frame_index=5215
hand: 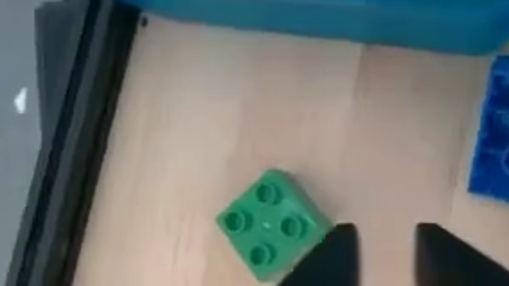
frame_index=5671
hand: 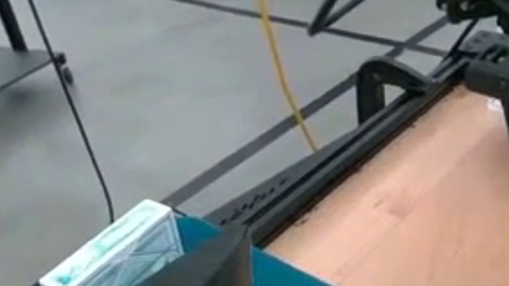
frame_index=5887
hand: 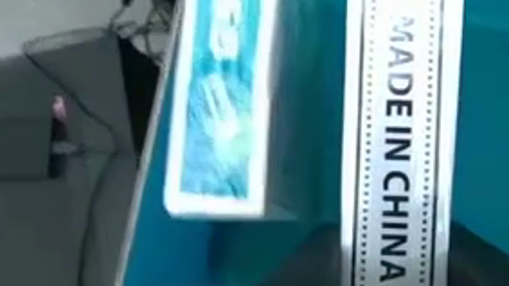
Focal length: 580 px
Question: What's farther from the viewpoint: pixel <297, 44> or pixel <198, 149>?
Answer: pixel <297, 44>

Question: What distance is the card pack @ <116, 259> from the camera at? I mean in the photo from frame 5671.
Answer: 11.0 in

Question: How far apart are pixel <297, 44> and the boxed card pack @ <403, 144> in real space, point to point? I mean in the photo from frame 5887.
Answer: 2.2 in

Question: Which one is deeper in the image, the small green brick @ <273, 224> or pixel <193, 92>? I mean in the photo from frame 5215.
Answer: pixel <193, 92>

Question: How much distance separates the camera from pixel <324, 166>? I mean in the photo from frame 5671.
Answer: 17.7 in

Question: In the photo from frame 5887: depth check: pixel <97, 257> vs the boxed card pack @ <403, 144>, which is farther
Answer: pixel <97, 257>

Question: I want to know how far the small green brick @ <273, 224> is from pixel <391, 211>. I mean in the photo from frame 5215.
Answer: 1.8 in

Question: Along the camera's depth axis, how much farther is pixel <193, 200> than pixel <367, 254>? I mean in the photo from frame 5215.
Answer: 1.4 in

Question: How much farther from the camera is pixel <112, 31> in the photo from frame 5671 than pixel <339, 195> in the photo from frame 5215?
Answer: 125.5 in

